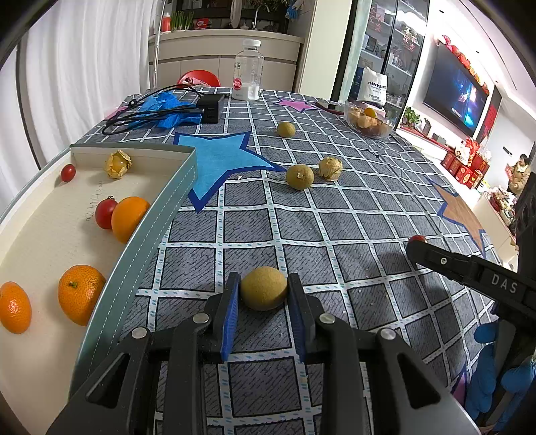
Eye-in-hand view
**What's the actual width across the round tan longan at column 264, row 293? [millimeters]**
25 mm

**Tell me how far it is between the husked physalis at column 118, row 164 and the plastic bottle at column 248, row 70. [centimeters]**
37.4 cm

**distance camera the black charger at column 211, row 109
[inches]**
11.0 in

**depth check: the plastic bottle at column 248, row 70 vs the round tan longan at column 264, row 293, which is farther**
the plastic bottle

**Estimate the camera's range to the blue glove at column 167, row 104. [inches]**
11.2 in

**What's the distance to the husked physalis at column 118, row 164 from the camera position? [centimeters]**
16.7 cm

